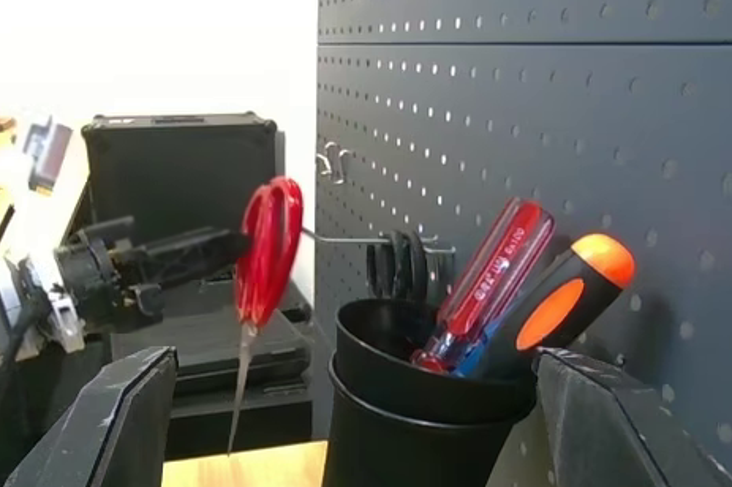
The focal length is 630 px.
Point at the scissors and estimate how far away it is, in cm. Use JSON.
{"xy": [274, 215], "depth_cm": 35.4}
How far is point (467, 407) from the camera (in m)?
0.21
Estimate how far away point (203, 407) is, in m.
1.00
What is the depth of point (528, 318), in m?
0.22
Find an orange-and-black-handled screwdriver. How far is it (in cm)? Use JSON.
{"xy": [573, 293], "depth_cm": 20.7}
